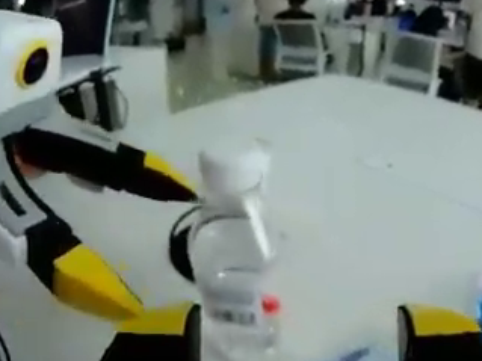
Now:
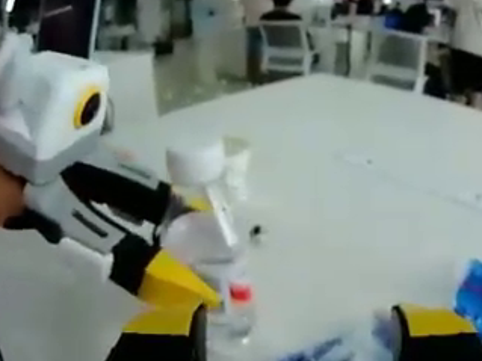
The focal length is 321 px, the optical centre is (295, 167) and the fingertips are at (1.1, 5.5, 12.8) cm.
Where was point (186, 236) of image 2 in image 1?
[216, 243]
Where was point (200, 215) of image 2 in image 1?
[232, 222]
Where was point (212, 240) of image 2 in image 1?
[245, 249]
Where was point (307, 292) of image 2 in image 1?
[331, 301]
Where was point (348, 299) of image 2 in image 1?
[370, 308]
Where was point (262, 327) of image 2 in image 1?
[286, 337]
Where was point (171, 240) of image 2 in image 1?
[199, 247]
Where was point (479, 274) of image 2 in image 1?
out of view
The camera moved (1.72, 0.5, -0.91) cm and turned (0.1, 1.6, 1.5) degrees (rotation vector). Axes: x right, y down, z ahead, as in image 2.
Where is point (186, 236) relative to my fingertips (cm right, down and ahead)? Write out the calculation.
Match in image 1: (216, 243)
Lens distortion: too large to triangulate
Depth ~ 17.4 cm
Right of the camera ~ -6.2 cm
Down from the camera ~ 4.0 cm
Offset = (right, down, depth) - fingertips = (-6.2, 4.0, 17.4) - (1.1, 5.5, 12.8) = (-7.3, -1.5, 4.6) cm
Would closing now pinch that exact spot? no
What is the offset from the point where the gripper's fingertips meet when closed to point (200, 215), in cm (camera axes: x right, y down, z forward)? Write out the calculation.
Match in image 1: (232, 222)
Lens distortion: too large to triangulate
Depth ~ 17.4 cm
Right of the camera ~ -5.4 cm
Down from the camera ~ 2.7 cm
Offset = (right, down, depth) - fingertips = (-5.4, 2.7, 17.4) - (1.1, 5.5, 12.8) = (-6.5, -2.8, 4.6) cm
Would closing now pinch that exact spot? no
